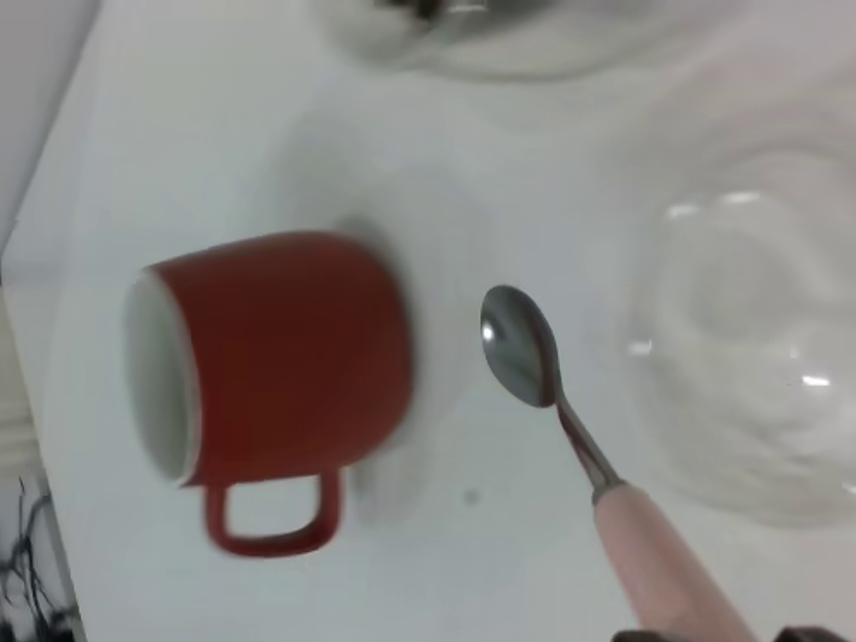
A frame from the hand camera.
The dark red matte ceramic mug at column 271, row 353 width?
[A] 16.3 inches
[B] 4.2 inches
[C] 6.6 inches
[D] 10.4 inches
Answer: B
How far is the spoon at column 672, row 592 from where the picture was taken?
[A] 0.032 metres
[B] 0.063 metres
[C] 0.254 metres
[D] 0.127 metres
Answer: D
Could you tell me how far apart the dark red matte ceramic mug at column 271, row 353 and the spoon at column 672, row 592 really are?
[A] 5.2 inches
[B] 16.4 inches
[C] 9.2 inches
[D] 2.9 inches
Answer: C
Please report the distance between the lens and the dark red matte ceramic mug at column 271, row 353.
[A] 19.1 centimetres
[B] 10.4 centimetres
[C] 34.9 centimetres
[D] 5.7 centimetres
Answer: C
